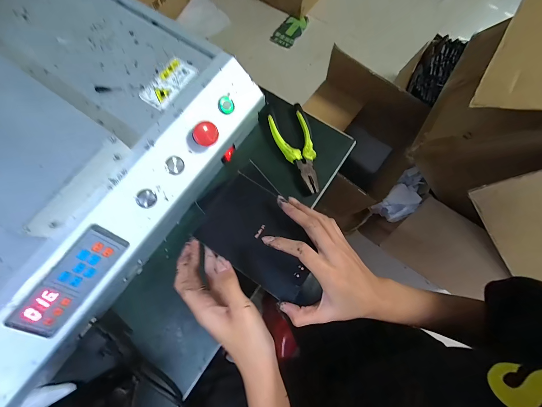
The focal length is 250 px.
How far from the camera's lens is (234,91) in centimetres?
31.5

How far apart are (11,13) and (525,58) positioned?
0.720 metres

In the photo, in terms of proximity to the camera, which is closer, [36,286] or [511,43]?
[36,286]

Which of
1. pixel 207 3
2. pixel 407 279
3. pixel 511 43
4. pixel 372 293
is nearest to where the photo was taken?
pixel 372 293

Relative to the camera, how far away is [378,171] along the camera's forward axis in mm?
860

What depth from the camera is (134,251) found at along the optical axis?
0.940ft

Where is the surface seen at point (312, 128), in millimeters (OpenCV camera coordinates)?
(69, -122, 402)

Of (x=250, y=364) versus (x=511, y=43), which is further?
(x=511, y=43)

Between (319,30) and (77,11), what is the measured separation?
1439 mm

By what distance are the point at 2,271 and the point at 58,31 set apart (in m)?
0.300

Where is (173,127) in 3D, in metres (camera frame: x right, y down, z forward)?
(-0.113, -0.088, 0.288)

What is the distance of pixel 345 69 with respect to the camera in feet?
2.374

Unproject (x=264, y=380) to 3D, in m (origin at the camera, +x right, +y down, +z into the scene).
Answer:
(-0.006, 0.172, 0.244)

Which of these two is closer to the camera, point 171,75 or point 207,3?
point 171,75

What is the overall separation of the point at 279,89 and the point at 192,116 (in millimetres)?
1428

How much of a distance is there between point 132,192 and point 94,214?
1.64 inches

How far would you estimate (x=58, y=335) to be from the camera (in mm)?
260

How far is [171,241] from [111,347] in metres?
0.146

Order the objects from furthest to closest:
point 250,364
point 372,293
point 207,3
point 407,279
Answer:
point 207,3
point 407,279
point 372,293
point 250,364

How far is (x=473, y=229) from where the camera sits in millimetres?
534

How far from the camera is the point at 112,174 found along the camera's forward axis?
0.876ft

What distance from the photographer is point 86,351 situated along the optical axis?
1.021 ft

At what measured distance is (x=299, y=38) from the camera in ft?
4.695
